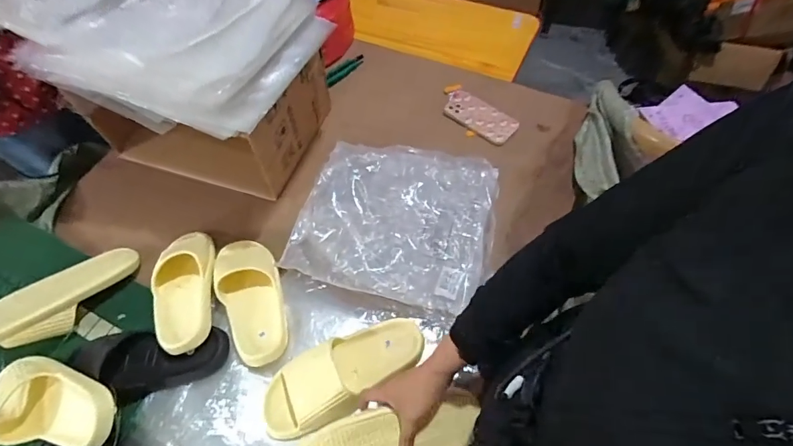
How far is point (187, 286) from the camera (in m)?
0.69
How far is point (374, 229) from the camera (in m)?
0.78
